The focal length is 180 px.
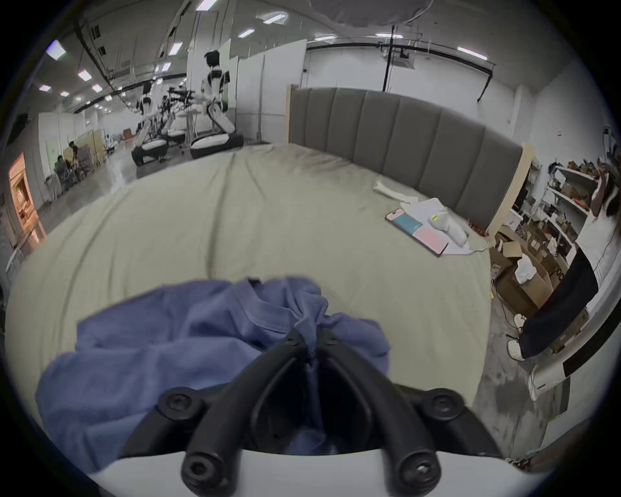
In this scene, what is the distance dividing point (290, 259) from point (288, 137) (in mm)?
1002

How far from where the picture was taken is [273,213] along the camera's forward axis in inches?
14.74

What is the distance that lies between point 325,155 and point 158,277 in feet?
2.65

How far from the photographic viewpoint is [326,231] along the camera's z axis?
1.140ft

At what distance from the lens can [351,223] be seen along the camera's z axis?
37.8 centimetres

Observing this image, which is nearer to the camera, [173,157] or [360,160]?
[360,160]

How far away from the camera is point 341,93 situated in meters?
0.62

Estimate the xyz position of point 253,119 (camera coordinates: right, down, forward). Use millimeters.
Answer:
(-1086, -2470, 2811)

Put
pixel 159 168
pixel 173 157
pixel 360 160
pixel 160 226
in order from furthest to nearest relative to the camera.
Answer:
pixel 173 157
pixel 159 168
pixel 360 160
pixel 160 226

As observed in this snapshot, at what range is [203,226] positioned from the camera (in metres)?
0.32

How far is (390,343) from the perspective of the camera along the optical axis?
7.54 inches

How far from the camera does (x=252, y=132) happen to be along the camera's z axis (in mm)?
3025

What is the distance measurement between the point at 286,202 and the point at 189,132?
15.637ft

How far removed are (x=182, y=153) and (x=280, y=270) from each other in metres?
3.72

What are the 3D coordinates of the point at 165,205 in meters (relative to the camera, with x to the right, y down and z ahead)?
(-0.372, -0.112, 0.367)

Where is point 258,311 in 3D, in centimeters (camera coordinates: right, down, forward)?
(-4.5, 5.4, 15.1)

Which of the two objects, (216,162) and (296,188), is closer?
(296,188)

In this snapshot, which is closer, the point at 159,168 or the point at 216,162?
the point at 216,162

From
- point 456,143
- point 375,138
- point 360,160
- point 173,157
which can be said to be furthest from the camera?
point 173,157

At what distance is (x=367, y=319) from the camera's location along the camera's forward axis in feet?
0.67

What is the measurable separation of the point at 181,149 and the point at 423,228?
4341 mm

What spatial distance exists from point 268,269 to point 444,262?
34.8 cm

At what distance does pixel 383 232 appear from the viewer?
369 mm
